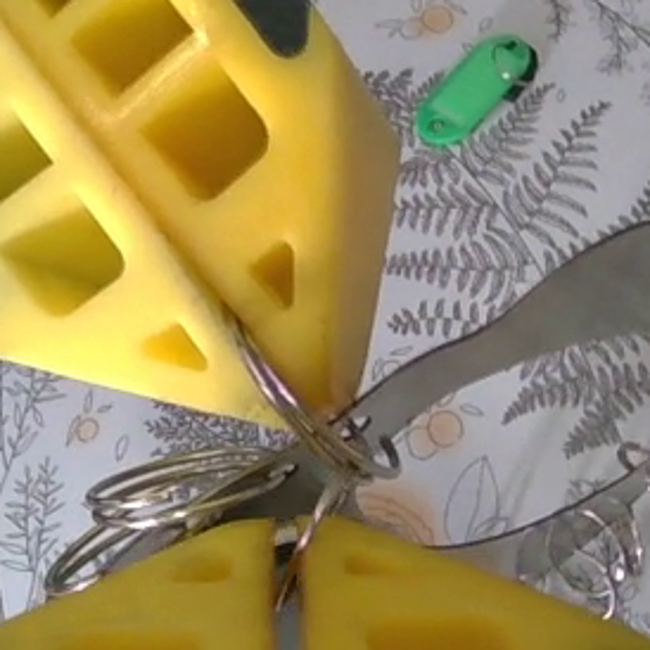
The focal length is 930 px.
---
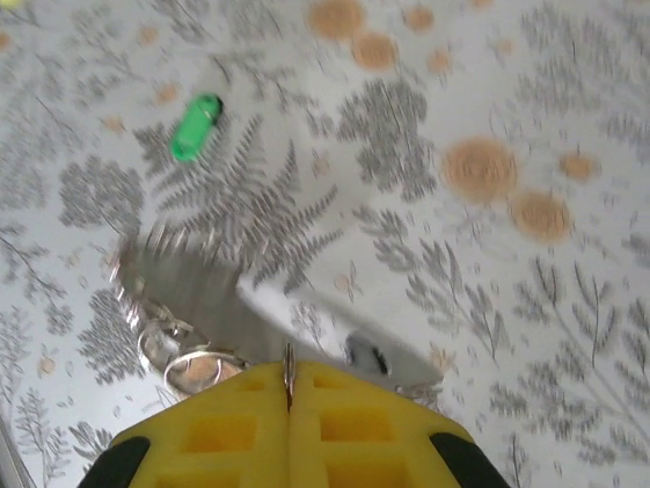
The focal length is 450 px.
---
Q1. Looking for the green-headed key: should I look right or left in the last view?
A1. Left

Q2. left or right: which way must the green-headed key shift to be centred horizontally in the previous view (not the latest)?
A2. Left

